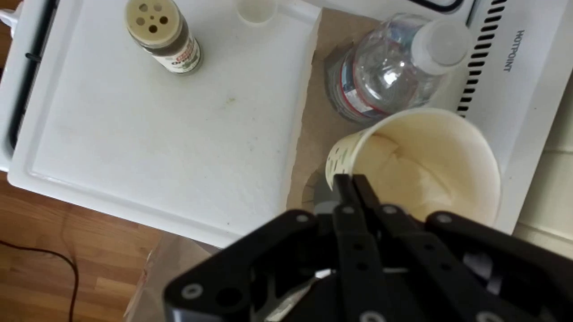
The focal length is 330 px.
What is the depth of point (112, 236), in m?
1.247
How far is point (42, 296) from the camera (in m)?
1.238
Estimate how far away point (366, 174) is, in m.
0.219
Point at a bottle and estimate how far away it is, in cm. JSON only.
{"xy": [385, 78], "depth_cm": 20.9}
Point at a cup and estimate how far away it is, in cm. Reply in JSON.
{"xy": [261, 14], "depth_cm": 34.3}
